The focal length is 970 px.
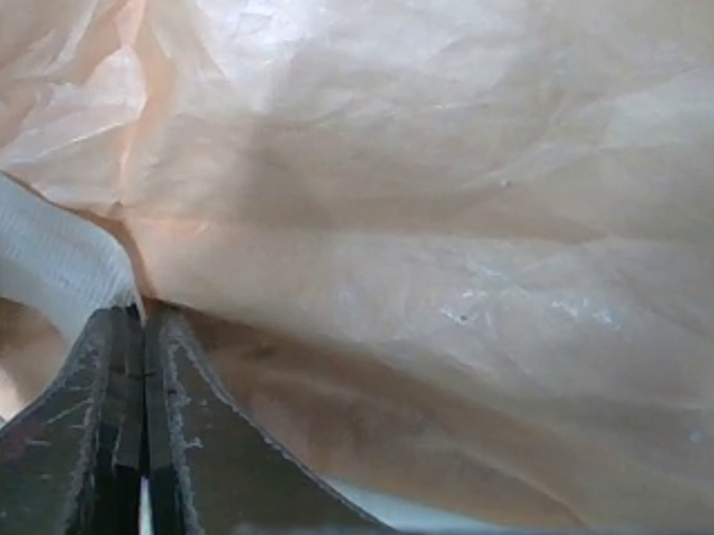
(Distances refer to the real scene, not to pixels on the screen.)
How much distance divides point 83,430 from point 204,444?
0.48 inches

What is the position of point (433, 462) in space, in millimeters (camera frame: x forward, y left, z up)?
(141, -10, -27)

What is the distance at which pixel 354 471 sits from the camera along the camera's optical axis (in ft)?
0.47

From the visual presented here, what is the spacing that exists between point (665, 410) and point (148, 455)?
0.06 m

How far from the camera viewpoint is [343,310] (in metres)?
0.14

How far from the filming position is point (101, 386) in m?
0.11

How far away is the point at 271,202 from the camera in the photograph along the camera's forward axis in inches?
5.39

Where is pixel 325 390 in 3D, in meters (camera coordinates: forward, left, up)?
(0.142, 0.005, -0.018)

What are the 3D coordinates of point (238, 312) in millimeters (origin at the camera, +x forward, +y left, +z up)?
(141, 18, -6)

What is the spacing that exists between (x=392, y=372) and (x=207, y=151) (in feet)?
0.13

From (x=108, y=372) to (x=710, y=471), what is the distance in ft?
0.24

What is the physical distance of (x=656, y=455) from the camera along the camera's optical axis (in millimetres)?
127

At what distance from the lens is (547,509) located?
13.7cm

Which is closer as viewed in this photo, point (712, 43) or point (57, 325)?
point (712, 43)

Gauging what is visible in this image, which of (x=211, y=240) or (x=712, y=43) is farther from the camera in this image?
(x=211, y=240)

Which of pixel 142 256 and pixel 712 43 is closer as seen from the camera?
pixel 712 43

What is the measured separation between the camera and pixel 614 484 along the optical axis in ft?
0.43

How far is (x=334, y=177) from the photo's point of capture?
13.3cm

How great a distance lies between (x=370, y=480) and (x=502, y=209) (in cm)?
4.4

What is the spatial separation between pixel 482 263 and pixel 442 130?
0.02 metres

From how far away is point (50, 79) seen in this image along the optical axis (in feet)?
0.47
